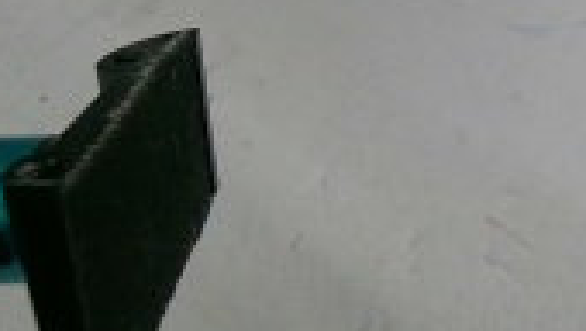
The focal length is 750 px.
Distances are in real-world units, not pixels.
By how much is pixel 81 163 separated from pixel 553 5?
185 mm

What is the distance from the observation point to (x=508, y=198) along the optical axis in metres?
0.184

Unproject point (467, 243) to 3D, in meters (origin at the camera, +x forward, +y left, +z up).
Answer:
(0.177, -0.042, -0.019)

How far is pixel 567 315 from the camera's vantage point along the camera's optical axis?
16.3 centimetres

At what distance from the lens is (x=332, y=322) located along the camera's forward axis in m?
0.169

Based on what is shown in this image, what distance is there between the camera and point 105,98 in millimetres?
93

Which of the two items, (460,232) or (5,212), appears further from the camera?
(460,232)

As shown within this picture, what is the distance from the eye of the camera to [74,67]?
8.78 inches

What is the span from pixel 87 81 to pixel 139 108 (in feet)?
0.438

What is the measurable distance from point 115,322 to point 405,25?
0.523 ft

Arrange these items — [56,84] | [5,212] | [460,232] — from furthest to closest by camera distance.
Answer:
[56,84], [460,232], [5,212]

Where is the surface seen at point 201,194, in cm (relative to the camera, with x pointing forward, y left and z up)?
(11.5, 1.3, -0.4)

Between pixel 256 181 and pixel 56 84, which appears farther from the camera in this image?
pixel 56 84

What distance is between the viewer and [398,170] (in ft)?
0.630

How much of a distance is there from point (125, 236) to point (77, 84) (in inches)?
5.53

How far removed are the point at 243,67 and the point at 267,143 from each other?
0.029m

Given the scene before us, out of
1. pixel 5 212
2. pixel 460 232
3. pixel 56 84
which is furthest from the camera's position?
pixel 56 84

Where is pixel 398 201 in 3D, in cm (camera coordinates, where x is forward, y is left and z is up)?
(18.6, -2.7, -0.9)

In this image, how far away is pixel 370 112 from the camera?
204mm

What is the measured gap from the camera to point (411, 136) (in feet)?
0.651

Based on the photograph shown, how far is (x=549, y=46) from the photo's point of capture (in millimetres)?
214
